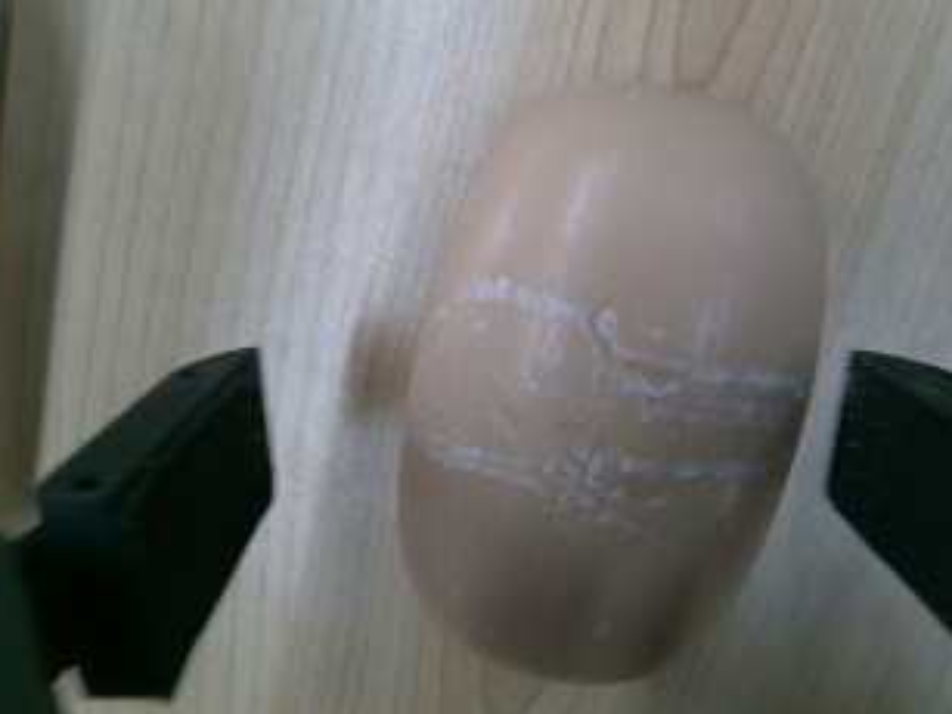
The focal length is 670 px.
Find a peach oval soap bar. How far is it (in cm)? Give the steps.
Location: (618, 343)
Opposite edges: (537, 673), (682, 92)
Span in the image = √((682 - 537)² + (673 - 92)²) = 599 px
Real span ≈ 7.6 cm
Distance from the camera = focal length × real span / span in the image = 670 × 7.6 / 599 = 8.5 cm
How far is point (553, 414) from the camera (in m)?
0.08
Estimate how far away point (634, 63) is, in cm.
11.1
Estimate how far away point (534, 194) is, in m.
0.08
